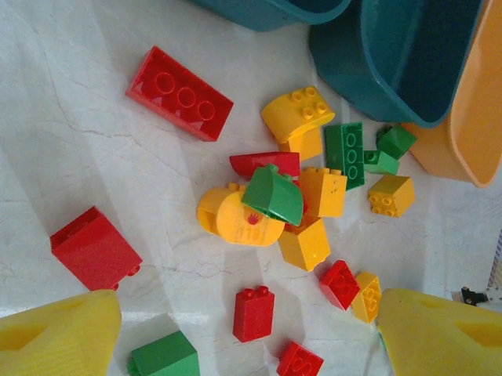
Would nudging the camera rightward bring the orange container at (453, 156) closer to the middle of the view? yes
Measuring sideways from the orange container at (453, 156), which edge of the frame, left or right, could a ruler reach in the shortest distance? right
